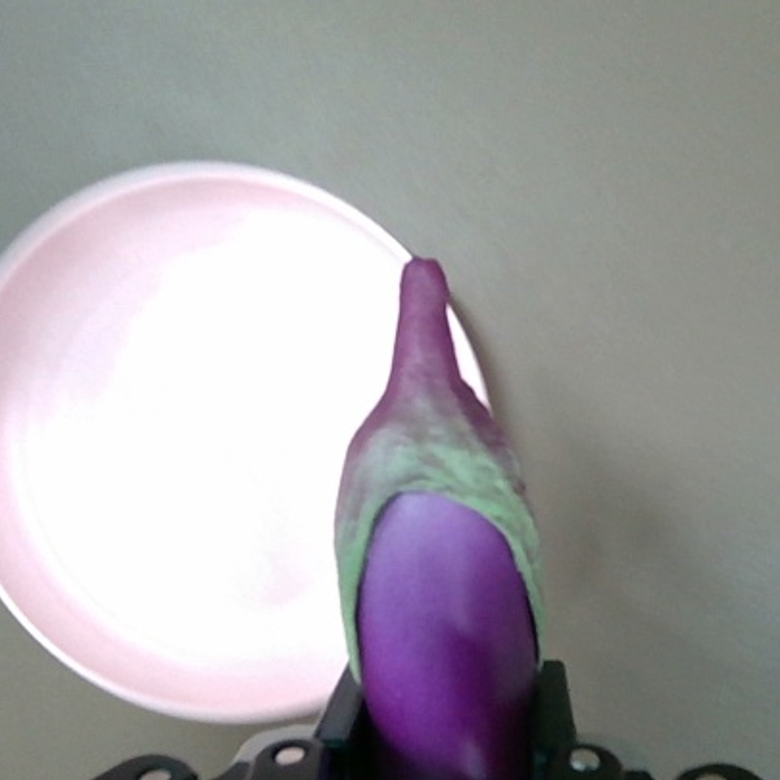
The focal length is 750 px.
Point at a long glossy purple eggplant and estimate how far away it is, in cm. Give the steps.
Position in the image: (440, 613)
Opposite edges: (340, 583), (534, 576)
Size in the image = √((534 − 340)² + (583 − 576)²) = 194 px
Real size ≈ 3.4 cm
Distance = focal length × real size / size in the image = 750 × 3.4 / 194 = 13.1 cm
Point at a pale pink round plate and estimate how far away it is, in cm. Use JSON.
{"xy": [93, 613], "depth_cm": 28.4}
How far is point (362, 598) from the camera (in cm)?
12.7
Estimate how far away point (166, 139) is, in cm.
28.1
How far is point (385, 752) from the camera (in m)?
0.130
